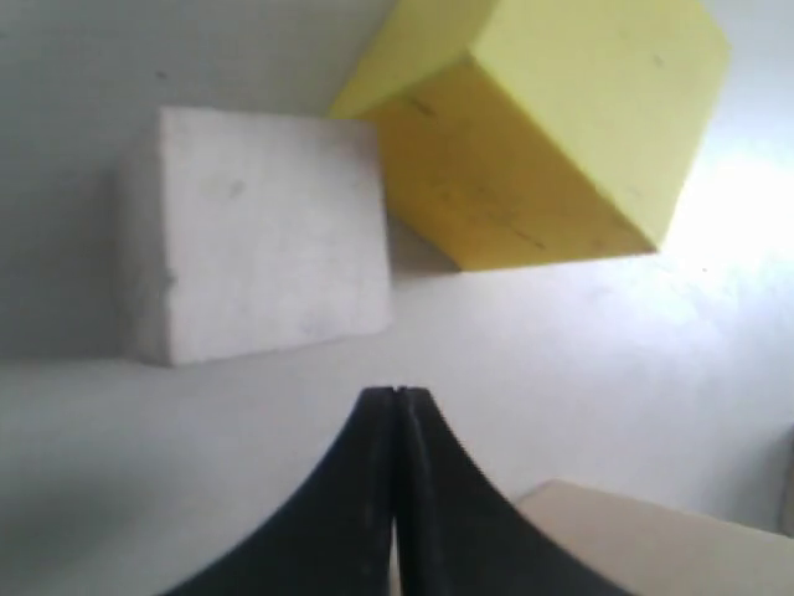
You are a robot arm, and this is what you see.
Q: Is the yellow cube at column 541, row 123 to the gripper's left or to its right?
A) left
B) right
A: B
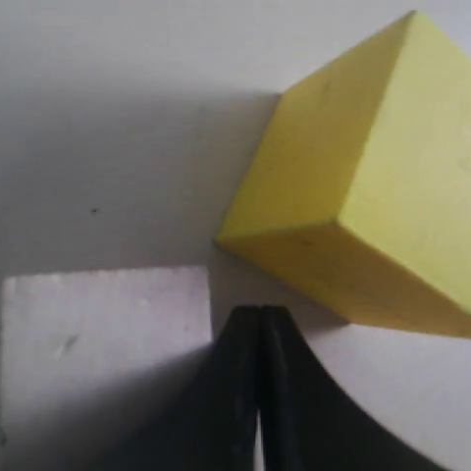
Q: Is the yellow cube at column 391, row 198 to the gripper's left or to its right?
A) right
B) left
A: A
